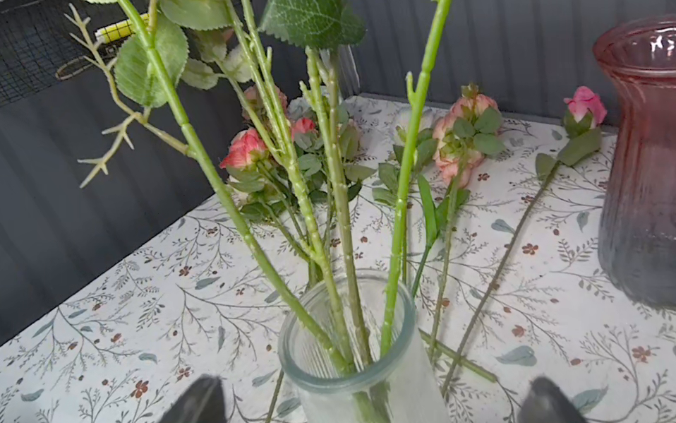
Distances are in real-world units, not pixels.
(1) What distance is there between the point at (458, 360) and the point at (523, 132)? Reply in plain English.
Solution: approx 0.370m
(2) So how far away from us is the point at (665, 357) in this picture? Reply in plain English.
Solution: About 0.376m.
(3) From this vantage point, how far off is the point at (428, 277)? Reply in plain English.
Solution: Roughly 0.521m.
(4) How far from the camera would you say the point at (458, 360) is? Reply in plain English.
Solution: About 0.432m from the camera.
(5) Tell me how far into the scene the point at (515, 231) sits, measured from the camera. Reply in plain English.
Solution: Around 0.516m.
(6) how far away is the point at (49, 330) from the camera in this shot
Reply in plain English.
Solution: Estimated at 0.658m.
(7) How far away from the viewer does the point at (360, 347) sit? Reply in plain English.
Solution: 0.248m, roughly.
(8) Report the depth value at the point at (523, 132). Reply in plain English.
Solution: Depth: 0.670m.
